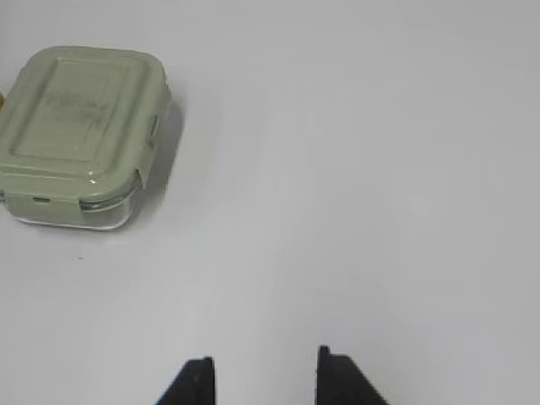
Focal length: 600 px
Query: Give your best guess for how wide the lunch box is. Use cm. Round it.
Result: 10 cm.
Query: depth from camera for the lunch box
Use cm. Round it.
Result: 38 cm.
